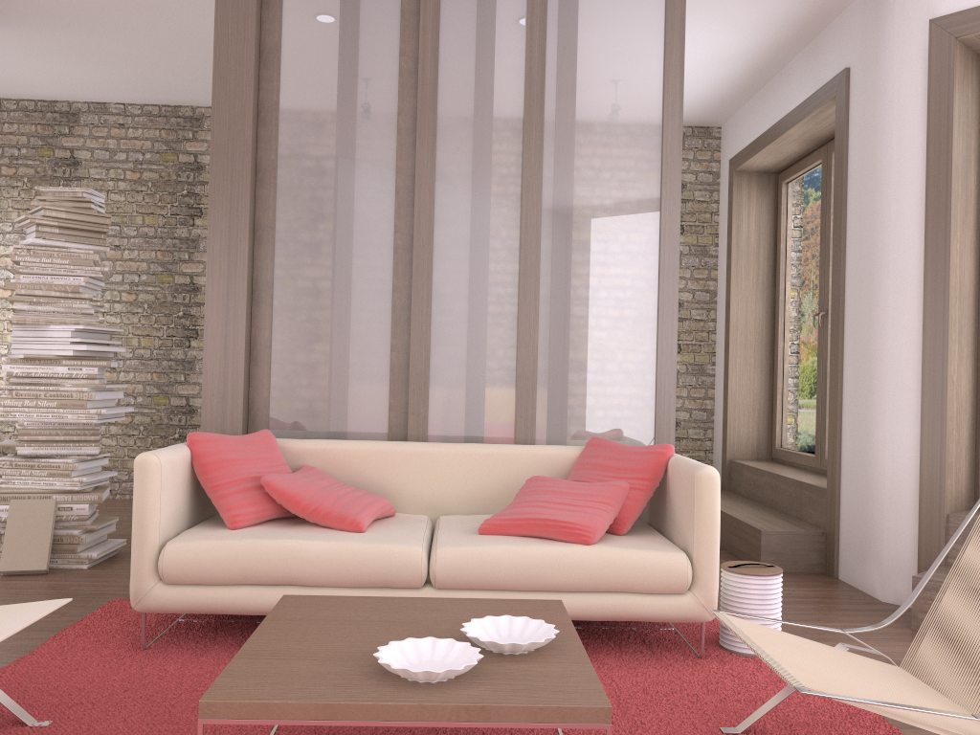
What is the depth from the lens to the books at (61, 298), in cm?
478.9
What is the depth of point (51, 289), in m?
4.777
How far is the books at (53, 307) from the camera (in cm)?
480.5
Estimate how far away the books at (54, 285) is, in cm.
480.4
